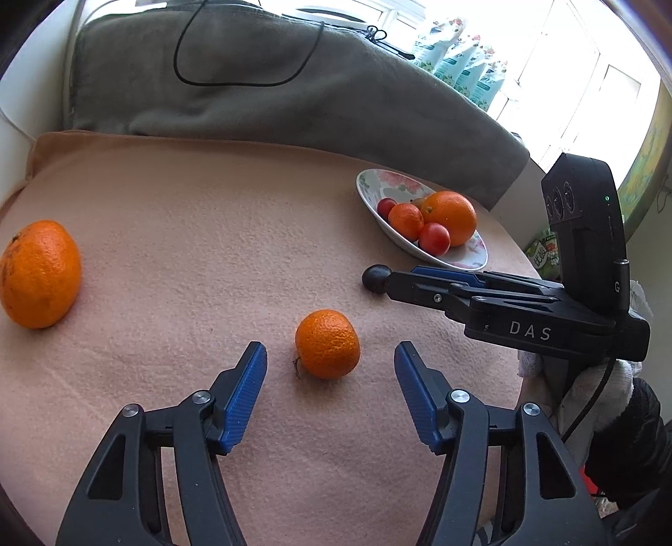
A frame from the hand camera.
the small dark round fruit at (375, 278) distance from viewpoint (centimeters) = 19.5
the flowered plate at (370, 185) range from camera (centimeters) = 28.7
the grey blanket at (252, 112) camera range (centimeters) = 25.0
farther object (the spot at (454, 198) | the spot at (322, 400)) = spot at (454, 198)
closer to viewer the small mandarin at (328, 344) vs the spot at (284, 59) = small mandarin at (328, 344)
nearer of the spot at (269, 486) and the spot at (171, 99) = spot at (269, 486)
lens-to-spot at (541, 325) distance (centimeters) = 8.4
